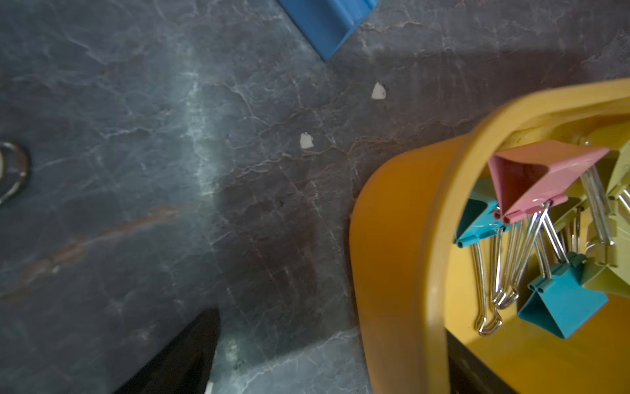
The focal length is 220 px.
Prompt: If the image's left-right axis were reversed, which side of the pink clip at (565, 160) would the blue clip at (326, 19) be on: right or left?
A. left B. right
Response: B

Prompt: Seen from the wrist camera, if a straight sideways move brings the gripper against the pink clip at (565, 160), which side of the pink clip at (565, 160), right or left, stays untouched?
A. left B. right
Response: B

